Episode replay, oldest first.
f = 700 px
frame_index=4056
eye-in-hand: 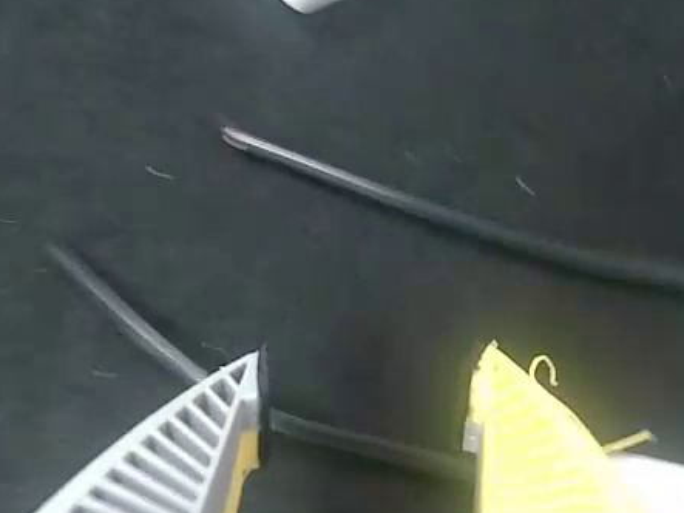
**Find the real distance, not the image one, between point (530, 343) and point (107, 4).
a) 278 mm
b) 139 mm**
b

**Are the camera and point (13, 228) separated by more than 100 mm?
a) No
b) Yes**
b

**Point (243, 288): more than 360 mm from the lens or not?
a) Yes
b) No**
b

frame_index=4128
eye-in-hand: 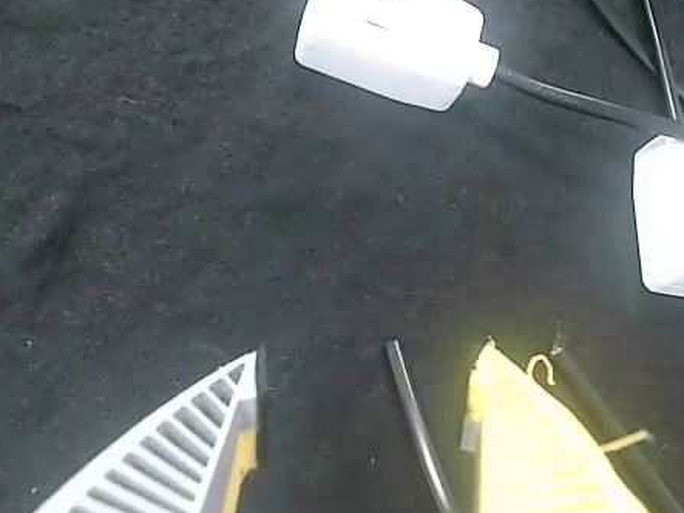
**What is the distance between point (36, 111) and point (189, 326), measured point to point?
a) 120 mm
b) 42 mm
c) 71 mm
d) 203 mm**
c

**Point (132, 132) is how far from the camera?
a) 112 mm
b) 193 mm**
b

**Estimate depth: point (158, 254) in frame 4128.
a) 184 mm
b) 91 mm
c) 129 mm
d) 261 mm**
a

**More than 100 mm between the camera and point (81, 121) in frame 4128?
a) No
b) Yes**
b

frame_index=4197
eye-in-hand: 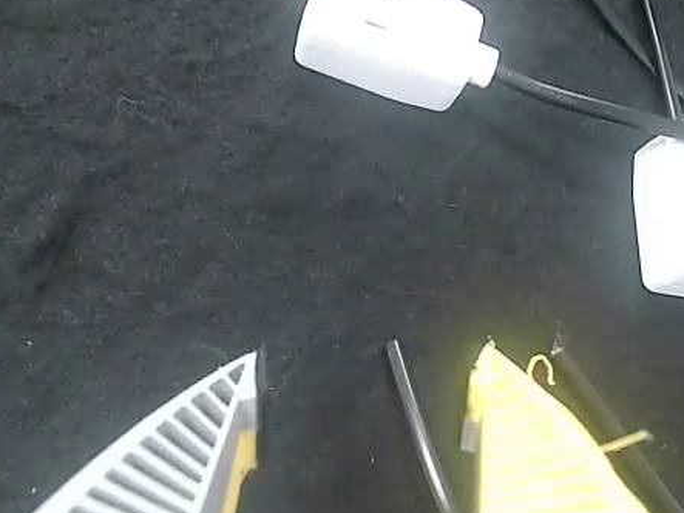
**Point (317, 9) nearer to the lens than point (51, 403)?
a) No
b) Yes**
a

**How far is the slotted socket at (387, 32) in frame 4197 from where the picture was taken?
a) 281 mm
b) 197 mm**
b

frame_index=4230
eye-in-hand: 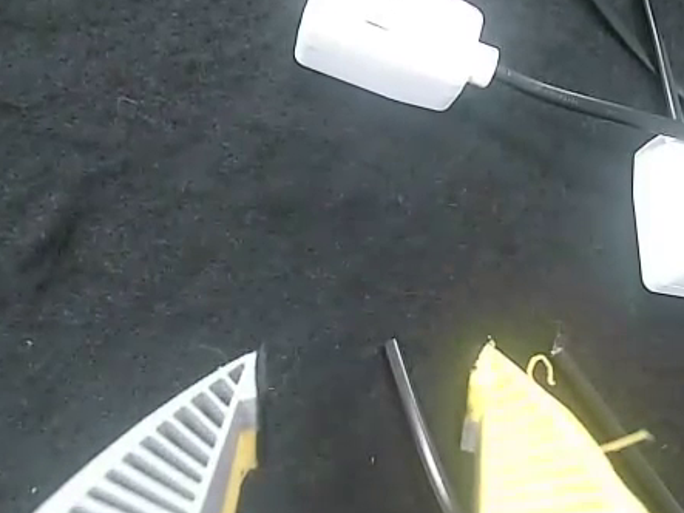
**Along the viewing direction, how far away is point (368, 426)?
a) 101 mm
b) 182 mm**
b

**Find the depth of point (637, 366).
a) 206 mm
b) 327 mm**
a

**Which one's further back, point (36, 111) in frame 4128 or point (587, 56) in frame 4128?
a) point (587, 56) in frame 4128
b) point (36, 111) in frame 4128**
a

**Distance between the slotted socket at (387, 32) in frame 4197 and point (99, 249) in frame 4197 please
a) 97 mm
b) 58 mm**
a

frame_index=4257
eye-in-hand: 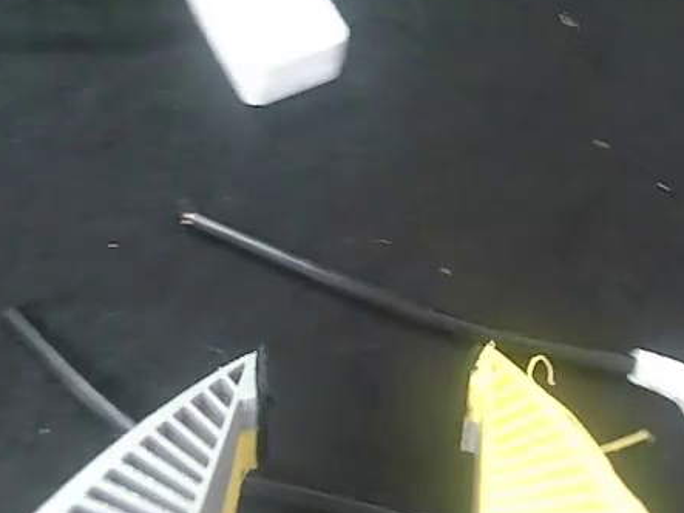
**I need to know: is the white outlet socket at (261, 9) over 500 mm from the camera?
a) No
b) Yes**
a

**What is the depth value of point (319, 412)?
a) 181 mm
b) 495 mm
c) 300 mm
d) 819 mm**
a

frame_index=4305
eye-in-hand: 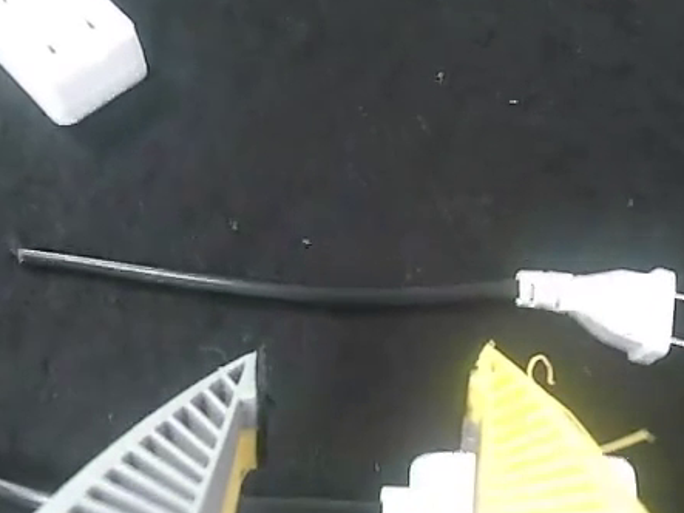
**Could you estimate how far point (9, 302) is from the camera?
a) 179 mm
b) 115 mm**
a

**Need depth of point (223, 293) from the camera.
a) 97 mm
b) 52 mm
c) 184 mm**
c

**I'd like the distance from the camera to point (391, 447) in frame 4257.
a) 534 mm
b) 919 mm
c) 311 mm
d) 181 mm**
d

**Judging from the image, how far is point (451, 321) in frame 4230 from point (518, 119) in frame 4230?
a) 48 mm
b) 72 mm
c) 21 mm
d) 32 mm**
b

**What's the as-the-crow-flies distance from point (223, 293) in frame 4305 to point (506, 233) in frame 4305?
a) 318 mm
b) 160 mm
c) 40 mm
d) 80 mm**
d

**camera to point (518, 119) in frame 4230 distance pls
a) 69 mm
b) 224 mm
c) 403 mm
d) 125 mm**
b

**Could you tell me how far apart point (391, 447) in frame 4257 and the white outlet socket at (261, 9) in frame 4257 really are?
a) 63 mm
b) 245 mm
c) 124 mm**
c

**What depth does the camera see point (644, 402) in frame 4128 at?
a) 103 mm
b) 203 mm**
b

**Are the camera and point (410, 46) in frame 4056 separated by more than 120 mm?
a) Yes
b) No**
a

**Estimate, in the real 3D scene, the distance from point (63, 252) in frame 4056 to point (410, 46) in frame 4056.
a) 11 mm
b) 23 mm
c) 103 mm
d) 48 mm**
c

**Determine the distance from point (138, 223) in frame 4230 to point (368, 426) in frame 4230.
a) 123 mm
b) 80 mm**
b

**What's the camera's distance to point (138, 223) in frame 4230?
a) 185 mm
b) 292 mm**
a

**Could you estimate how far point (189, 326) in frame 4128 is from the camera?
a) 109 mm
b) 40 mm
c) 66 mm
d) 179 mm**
d

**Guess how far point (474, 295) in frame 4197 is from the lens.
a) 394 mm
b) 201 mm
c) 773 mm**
b

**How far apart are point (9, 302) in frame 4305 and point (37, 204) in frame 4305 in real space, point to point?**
28 mm.

